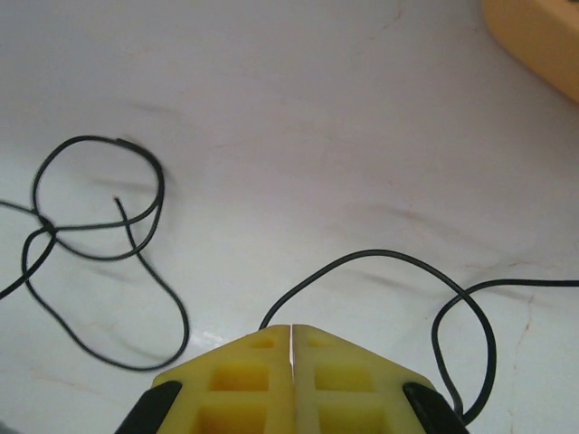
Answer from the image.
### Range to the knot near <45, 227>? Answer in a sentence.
Seen from the camera, the knot near <45, 227> lies at a depth of 10.6 inches.

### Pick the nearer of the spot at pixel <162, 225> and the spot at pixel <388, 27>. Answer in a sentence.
Looking at the spot at pixel <162, 225> and the spot at pixel <388, 27>, what sits nearer the lens is the spot at pixel <388, 27>.

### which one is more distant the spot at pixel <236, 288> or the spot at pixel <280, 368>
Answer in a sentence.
Given the spot at pixel <236, 288> and the spot at pixel <280, 368>, the farther one from the lens is the spot at pixel <236, 288>.

